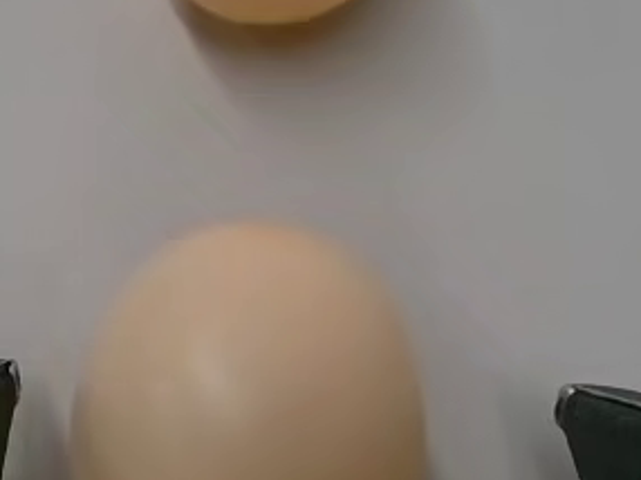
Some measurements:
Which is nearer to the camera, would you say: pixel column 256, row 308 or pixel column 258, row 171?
Of pixel column 256, row 308 and pixel column 258, row 171, the one in front from the camera's view is pixel column 256, row 308.
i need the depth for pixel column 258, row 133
The camera's distance to pixel column 258, row 133 comes out to 13.2cm.
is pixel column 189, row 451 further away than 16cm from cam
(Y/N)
N.
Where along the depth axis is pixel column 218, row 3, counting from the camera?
Along the camera's viewing axis, pixel column 218, row 3 is 12.6cm out.
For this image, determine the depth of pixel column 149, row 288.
The scene depth at pixel column 149, row 288 is 9.5cm.
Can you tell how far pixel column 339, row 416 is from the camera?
From the viewpoint of this photo, pixel column 339, row 416 is 8.6cm away.
